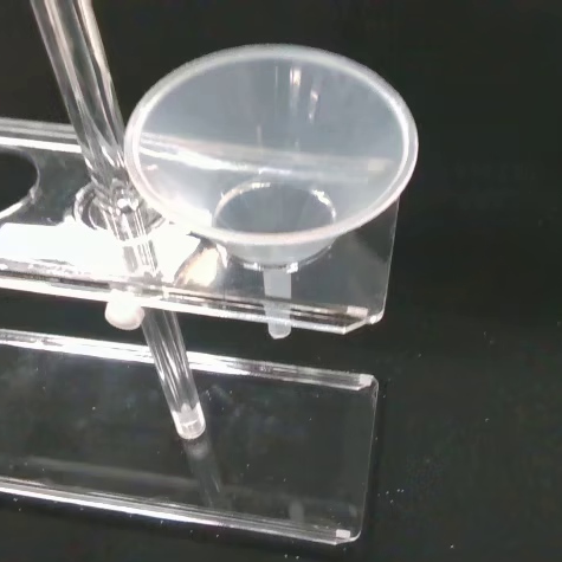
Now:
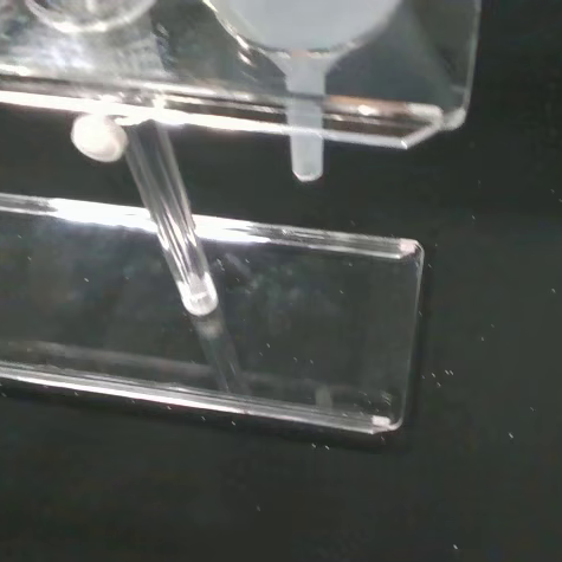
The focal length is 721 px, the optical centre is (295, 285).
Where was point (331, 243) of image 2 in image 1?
[302, 376]
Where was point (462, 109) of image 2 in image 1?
[381, 309]
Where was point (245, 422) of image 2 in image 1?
[227, 535]
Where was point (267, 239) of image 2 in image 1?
[248, 372]
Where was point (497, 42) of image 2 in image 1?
[441, 205]
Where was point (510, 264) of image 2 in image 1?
[451, 395]
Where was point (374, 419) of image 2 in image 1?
[337, 532]
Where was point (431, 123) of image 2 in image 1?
[360, 319]
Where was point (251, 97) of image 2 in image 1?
[238, 299]
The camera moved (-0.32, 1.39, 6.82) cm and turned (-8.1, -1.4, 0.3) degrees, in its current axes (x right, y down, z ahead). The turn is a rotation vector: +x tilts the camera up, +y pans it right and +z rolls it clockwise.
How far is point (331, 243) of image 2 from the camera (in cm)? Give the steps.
Match in image 1: (302, 376)
Lens distortion: small
With the camera's turn undone = (302, 376) rotated by (8.1, 1.4, -0.3) degrees = (320, 274)
Disparity in y = 274 - 243 = 31 px
Pixels from centre = 274 - 285 = -11 px
Depth = (focal length · move down - pixels from centre · move ahead) / disparity = (721 · 1.39 - (-11) · 6.82) / 31 = (1002.19 - (-75.02)) / 31 = 1077.21 / 31 = 34.7 cm
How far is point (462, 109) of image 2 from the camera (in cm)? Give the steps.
Match in image 1: (381, 309)
Lens distortion: small
With the camera's turn undone = (381, 309) rotated by (8.1, 1.4, -0.3) degrees = (399, 206)
Disparity in y = 206 - 109 = 97 px
Pixels from centre = 206 - 285 = -79 px
Depth = (focal length · move down - pixels from centre · move ahead) / disparity = (721 · 1.39 - (-79) · 6.82) / 97 = (1002.19 - (-538.78)) / 97 = 1540.97 / 97 = 15.9 cm
